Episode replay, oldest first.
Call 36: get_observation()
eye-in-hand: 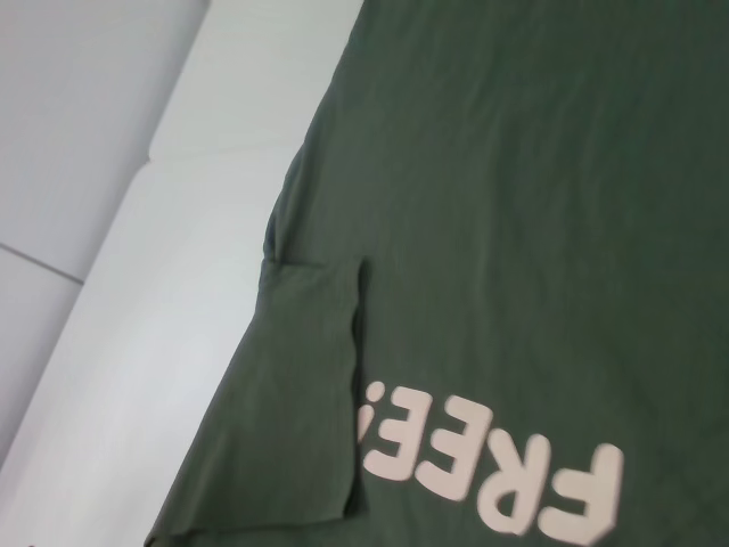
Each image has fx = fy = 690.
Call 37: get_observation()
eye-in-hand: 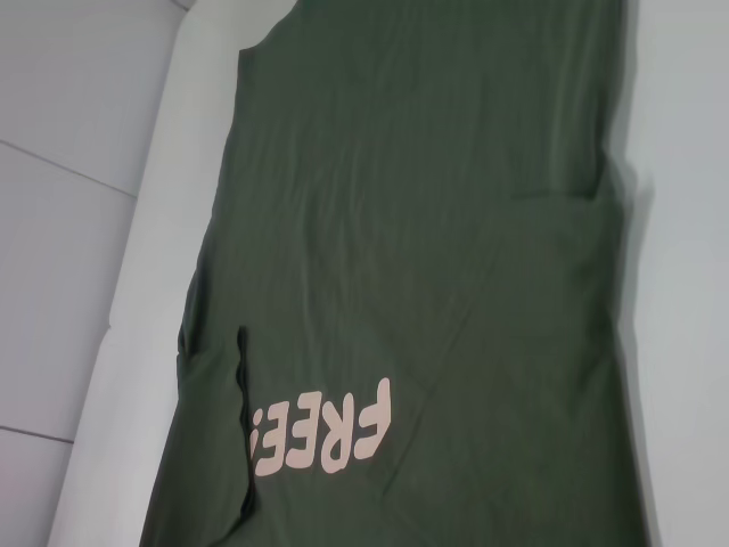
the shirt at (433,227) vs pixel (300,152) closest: The shirt at (433,227)
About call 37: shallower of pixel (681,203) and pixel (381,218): Pixel (681,203)
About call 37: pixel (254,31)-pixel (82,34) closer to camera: Pixel (254,31)
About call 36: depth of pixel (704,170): 34.8 cm
